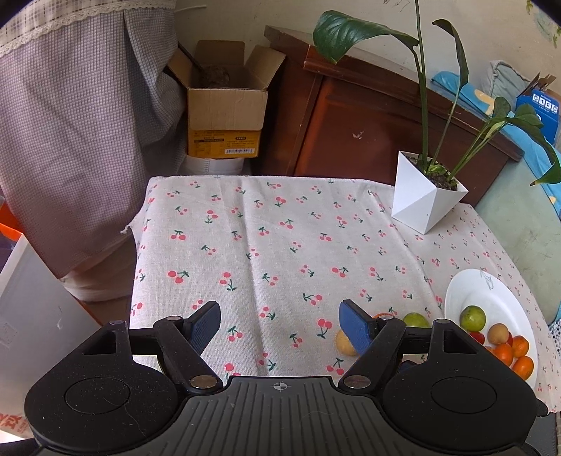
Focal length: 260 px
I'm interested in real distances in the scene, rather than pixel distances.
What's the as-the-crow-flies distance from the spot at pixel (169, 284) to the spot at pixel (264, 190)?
Approximately 16.3 centimetres.
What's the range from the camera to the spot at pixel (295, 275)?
Approximately 23.9 centimetres.
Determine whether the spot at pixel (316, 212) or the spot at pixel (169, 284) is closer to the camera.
The spot at pixel (169, 284).
